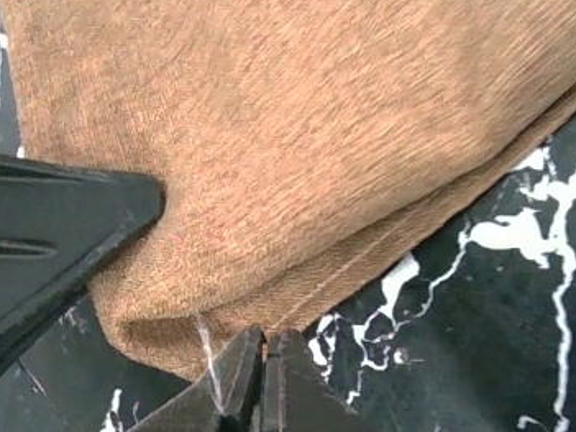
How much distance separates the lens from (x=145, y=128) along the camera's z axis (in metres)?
0.217

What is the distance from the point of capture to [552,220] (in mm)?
151

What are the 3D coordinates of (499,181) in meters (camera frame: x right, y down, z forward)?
(0.047, -0.008, 0.159)

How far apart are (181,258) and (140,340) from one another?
0.033 metres

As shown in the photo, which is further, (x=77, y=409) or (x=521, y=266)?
(x=77, y=409)

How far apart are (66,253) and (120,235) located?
0.049ft

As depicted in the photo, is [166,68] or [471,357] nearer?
[471,357]

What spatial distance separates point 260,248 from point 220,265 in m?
0.013

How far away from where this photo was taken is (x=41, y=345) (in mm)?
310

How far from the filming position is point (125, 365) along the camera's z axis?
0.875 feet

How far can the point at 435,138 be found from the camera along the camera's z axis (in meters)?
0.151

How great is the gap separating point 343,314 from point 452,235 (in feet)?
0.133

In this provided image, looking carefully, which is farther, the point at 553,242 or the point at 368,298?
the point at 368,298

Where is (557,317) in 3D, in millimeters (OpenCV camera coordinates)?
(59, 22, 153)

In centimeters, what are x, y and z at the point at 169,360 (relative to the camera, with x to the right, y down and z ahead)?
(-3.4, 4.2, 20.6)

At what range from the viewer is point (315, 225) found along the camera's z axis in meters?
0.169

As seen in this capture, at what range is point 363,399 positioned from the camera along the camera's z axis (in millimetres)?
192

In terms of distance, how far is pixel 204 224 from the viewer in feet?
0.619

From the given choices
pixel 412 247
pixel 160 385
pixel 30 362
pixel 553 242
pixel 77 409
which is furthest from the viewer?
pixel 30 362

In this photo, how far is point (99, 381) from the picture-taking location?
28.2 cm

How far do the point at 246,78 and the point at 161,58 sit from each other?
3.8 centimetres

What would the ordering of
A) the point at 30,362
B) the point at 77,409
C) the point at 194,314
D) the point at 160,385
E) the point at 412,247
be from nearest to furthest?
the point at 412,247 → the point at 194,314 → the point at 160,385 → the point at 77,409 → the point at 30,362

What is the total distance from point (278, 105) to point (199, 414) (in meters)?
0.101
